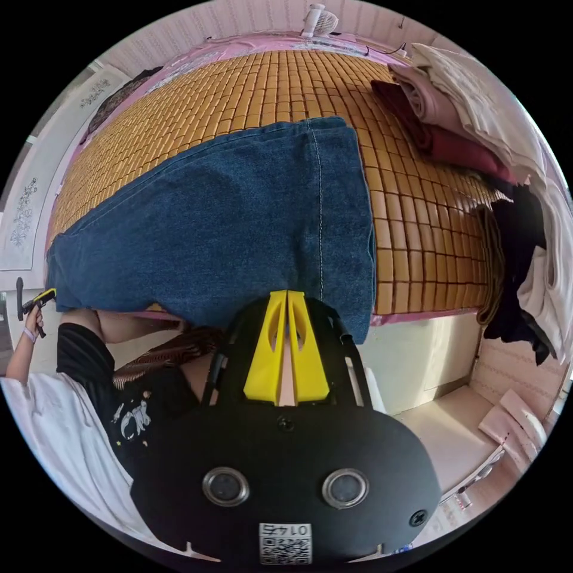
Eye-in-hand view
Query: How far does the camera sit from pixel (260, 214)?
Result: approx. 16 cm
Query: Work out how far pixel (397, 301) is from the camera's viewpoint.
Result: approx. 16 cm
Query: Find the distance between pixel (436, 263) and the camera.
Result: approx. 16 cm
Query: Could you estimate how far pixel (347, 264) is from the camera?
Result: approx. 15 cm
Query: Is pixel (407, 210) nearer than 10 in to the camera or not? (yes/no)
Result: yes
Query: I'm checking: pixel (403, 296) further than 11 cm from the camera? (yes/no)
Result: yes
